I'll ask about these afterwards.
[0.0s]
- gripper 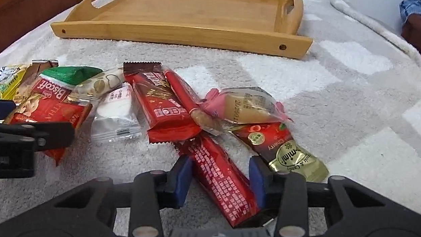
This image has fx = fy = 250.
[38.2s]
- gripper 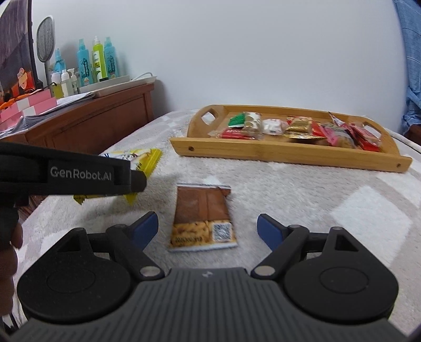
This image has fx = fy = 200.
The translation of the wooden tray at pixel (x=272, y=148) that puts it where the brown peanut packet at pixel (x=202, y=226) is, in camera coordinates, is 88 mm left, 73 mm down and 83 mm back.
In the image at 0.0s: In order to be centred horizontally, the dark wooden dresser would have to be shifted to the right.
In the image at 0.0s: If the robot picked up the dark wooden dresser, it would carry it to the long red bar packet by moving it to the right in the frame.
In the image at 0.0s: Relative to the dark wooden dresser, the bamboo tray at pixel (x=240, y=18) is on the right in the image.
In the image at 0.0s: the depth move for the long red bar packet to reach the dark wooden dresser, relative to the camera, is farther
